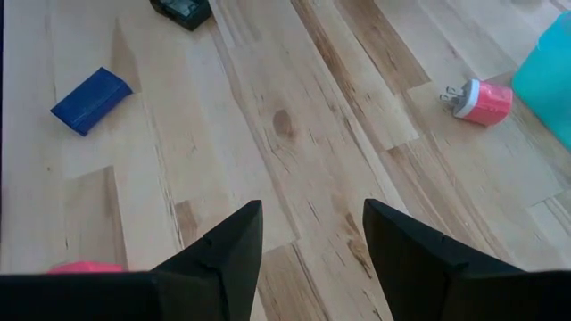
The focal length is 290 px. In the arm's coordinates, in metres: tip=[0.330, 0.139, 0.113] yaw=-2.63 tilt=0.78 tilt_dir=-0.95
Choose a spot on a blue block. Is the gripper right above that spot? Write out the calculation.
Blue block: at (98, 94)
Going straight down, the gripper lands at: (321, 250)
Error right in the picture ≈ -0.203 m
Error up in the picture ≈ 0.136 m
Picture right, in the arm's axes = (cos(yaw), sin(yaw)) = (cos(-2.63), sin(-2.63)) = (-0.872, -0.490)
Picture up, in the arm's axes = (-sin(yaw), cos(yaw)) = (0.490, -0.872)
Move = error right × picture right + error up × picture up = -0.203 × (-0.872, -0.490) + 0.136 × (0.490, -0.872) = (0.244, -0.019) m
New position = tip + move = (0.330, 0.139) + (0.244, -0.019) = (0.574, 0.120) m
Length of the move = √(0.244² + (-0.019)²) = 0.245 m
Lined up (within 0.02 m)? 0.245 ≥ 0.02, so no
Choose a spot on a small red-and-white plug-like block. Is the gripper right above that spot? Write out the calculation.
Small red-and-white plug-like block: at (483, 101)
Going straight down, the gripper lands at: (321, 250)
Error right in the picture ≈ 0.139 m
Error up in the picture ≈ 0.116 m
Picture right, in the arm's axes = (cos(yaw), sin(yaw)) = (cos(-2.63), sin(-2.63)) = (-0.872, -0.490)
Picture up, in the arm's axes = (-sin(yaw), cos(yaw)) = (0.490, -0.872)
Move = error right × picture right + error up × picture up = 0.139 × (-0.872, -0.490) + 0.116 × (0.490, -0.872) = (-0.064, -0.169) m
New position = tip + move = (0.330, 0.139) + (-0.064, -0.169) = (0.266, -0.030) m
Length of the move = √((-0.064)² + (-0.169)²) = 0.181 m
Lined up (within 0.02 m)? 0.181 ≥ 0.02, so no
